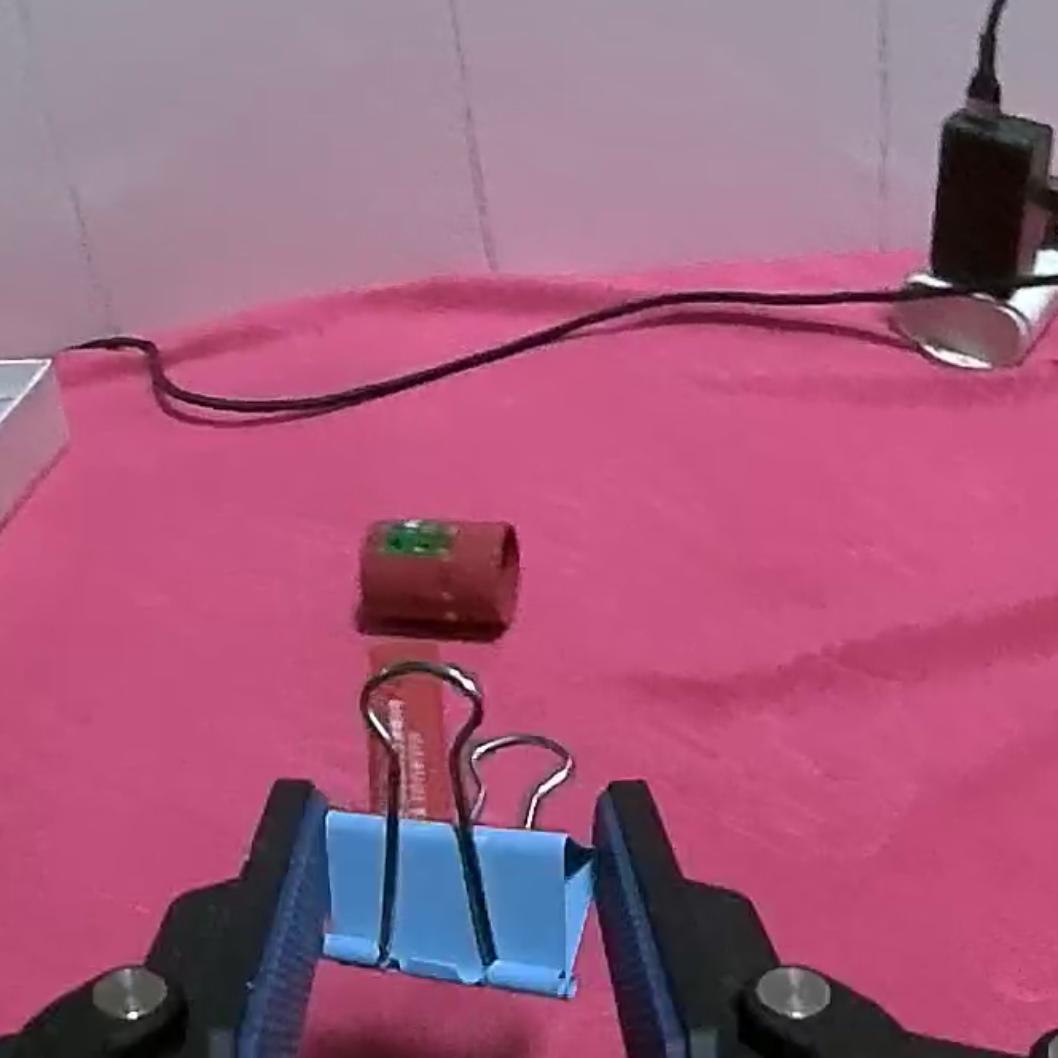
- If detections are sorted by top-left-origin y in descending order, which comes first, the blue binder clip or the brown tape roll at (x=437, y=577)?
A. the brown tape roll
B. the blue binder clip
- B
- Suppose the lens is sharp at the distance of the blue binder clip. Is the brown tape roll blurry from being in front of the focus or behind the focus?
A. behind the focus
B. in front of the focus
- A
